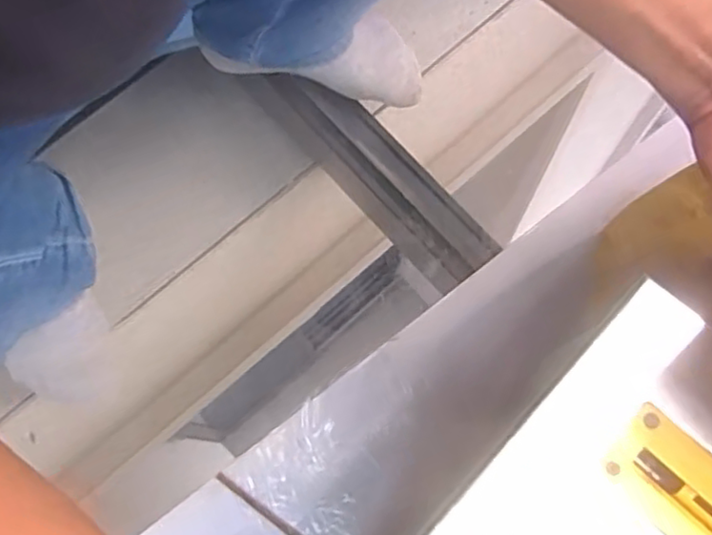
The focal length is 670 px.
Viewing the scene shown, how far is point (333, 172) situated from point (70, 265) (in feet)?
1.024

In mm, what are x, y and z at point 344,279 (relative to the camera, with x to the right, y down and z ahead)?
(-17, 27, 1246)

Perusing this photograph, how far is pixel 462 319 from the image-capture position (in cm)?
65.9

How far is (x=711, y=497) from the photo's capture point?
33.7cm

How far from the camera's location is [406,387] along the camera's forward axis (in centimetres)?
63.5

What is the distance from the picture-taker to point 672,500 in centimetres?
34.1

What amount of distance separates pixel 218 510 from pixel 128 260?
1.192 ft

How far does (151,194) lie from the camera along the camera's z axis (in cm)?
88.5

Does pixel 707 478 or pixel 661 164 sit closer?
pixel 707 478

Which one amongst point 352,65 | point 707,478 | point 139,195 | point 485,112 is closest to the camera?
point 707,478

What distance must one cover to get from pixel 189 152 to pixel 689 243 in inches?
25.48

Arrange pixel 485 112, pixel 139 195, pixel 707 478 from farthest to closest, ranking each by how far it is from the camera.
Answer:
pixel 485 112, pixel 139 195, pixel 707 478

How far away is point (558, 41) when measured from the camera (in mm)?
1174

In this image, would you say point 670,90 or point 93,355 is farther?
point 93,355

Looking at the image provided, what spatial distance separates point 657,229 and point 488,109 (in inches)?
29.90

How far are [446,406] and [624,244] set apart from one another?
24.1 centimetres

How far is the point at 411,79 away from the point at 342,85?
72mm

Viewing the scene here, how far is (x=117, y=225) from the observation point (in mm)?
867

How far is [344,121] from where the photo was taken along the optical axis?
726 mm

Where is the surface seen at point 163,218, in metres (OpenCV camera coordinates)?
(-0.240, -0.058, 0.874)

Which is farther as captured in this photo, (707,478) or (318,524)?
(318,524)

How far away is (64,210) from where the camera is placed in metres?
0.644

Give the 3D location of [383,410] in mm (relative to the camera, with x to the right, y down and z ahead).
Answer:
(28, 138, 629)
